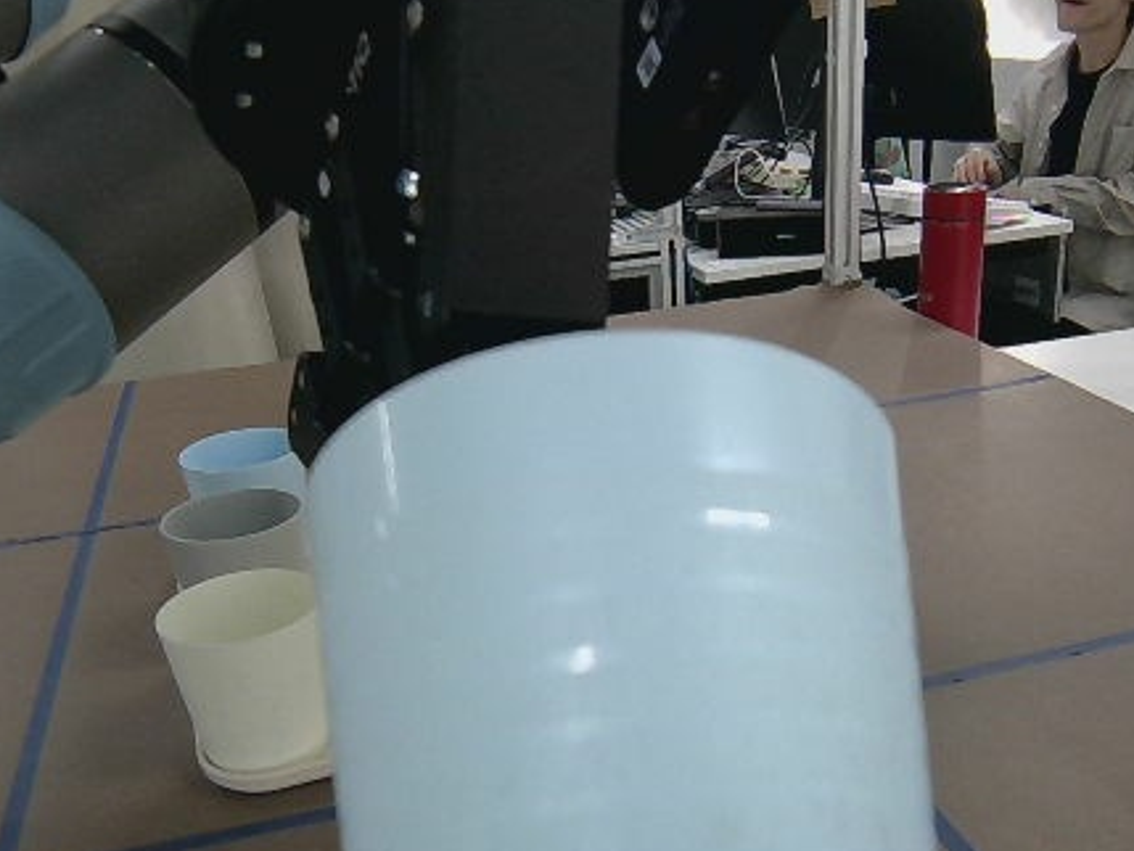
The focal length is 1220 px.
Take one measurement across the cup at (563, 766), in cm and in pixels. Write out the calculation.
Actual span ~ 7.7 cm
Opposite edges: (337, 788), (924, 731)
Apparent span = sqrt((924 - 337)**2 + (788 - 731)**2) = 590 px
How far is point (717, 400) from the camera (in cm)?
15.1
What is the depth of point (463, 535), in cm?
14.6
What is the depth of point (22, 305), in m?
0.28
